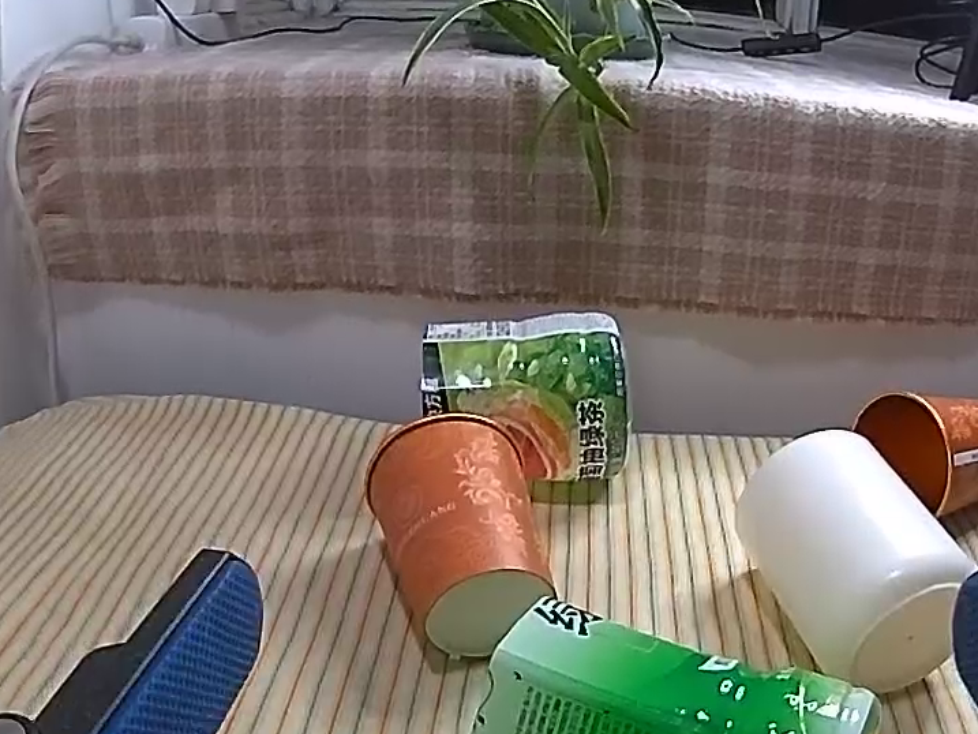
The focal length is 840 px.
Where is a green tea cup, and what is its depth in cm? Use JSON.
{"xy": [536, 393], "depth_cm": 38.1}
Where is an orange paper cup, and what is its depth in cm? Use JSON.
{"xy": [461, 525], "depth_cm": 30.0}
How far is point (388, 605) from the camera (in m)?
0.33
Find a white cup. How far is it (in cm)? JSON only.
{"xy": [857, 553], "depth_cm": 28.8}
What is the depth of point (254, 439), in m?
0.43
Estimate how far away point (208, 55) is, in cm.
50.0
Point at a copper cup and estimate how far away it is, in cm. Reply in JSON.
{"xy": [945, 441], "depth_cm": 36.9}
